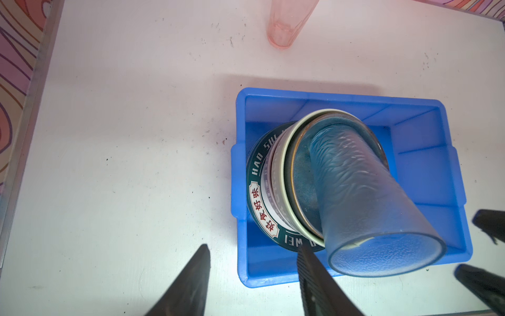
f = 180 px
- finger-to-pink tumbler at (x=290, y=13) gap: 34.9 cm.
